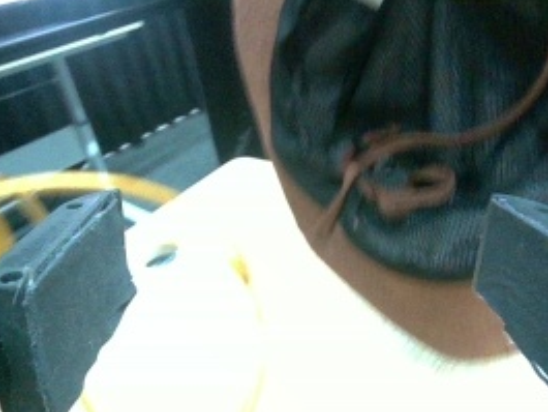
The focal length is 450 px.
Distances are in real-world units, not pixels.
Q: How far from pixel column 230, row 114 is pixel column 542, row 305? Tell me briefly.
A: About 1.6 m, straight-line.
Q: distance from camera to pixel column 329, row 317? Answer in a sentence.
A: That's 0.4 m.
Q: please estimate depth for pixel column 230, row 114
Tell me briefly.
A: Somewhere near 1.6 m.
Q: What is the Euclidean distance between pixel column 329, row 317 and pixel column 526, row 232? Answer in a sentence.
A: They're about 0.3 m apart.
